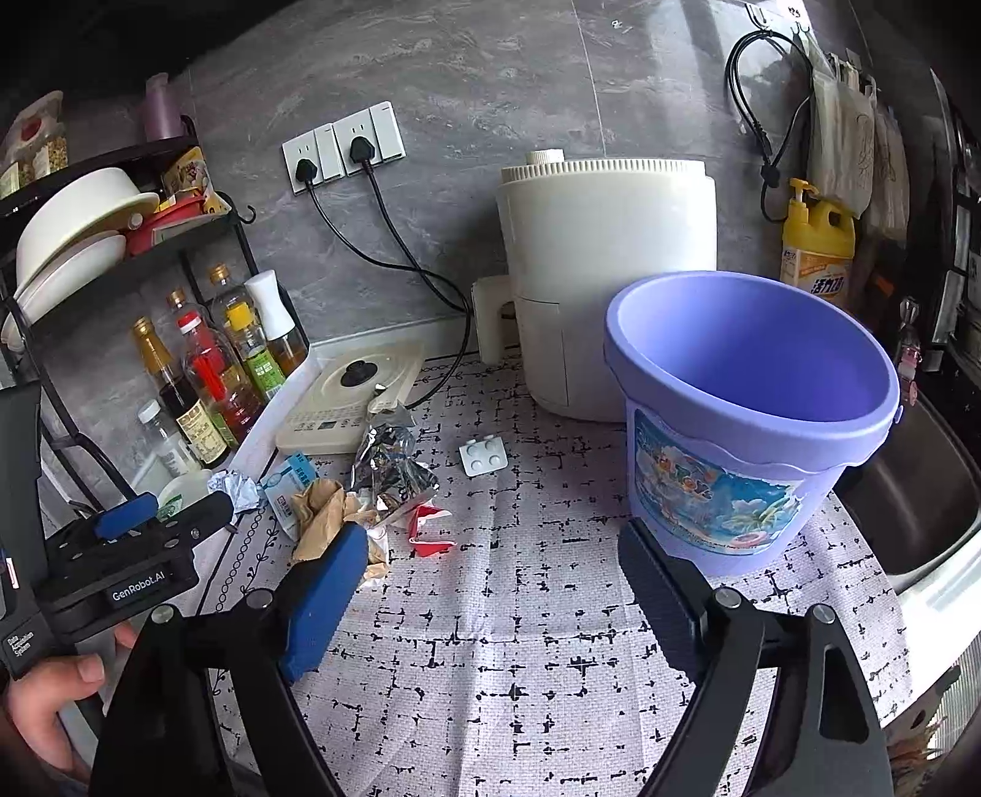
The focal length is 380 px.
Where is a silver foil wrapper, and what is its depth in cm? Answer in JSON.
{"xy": [393, 466], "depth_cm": 32.8}
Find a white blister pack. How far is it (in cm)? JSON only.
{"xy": [483, 455], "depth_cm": 35.6}
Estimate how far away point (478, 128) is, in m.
0.378
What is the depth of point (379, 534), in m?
0.315
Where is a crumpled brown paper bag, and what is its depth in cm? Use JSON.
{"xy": [325, 509], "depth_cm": 27.9}
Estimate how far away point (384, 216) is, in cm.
44.9
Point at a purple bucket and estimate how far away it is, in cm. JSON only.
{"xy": [748, 417], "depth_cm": 12.3}
